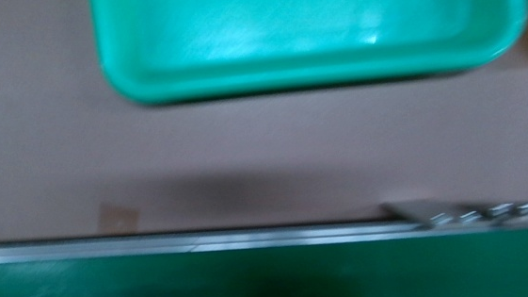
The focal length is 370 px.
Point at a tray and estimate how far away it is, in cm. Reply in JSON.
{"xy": [183, 35], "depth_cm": 24.1}
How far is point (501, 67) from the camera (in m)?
0.236
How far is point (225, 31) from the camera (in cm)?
24.0
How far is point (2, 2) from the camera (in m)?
0.243
